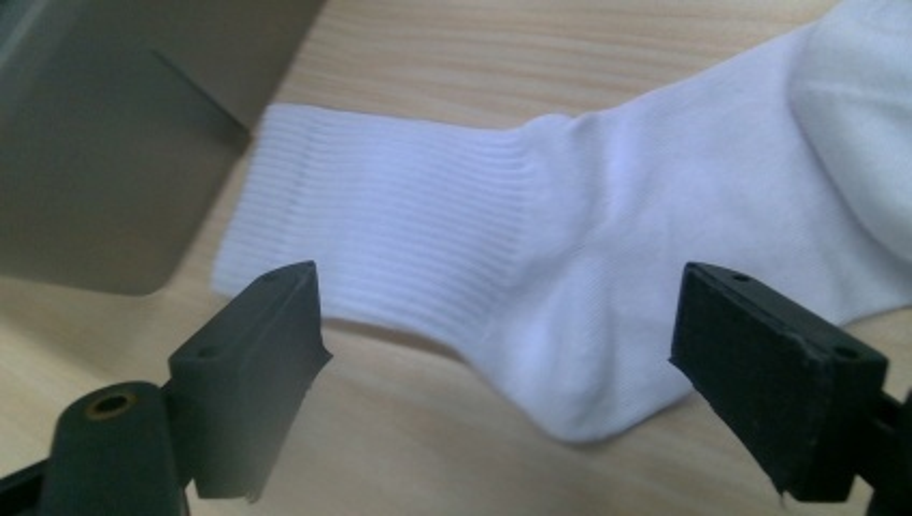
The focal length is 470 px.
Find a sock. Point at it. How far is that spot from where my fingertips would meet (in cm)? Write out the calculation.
Where the fingertips would meet: at (491, 293), depth: about 11.2 cm
Sock: at (560, 235), depth: about 14.1 cm
Ahead = object depth - fingertip depth = 14.1 - 11.2 = 2.9 cm
Right of the fingertips: about 2.3 cm
Down from the fingertips: about -1.5 cm
Total distance = sqrt(ahead^2 + right^2 + down^2) = sqrt(2.9^2 + 2.3^2 + (-1.5)^2) = 4.0 cm
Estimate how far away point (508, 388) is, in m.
0.13
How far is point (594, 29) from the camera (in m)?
0.16
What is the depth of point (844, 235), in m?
0.12
